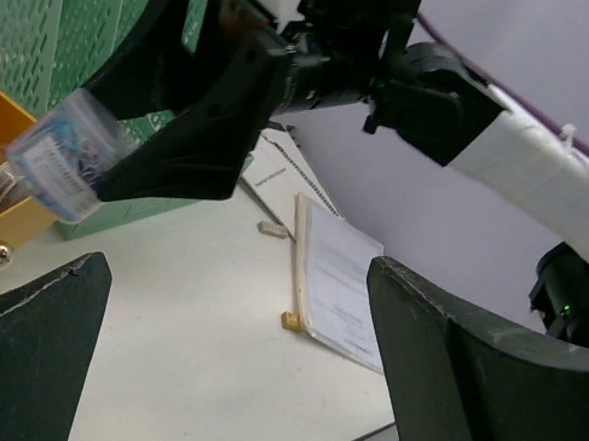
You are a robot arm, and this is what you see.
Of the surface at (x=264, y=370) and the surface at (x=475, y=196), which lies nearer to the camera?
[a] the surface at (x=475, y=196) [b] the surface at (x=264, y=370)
[b] the surface at (x=264, y=370)
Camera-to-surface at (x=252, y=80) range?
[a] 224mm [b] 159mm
[a] 224mm
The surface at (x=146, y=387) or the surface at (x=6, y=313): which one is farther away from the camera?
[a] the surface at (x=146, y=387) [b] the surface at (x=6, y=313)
[a] the surface at (x=146, y=387)
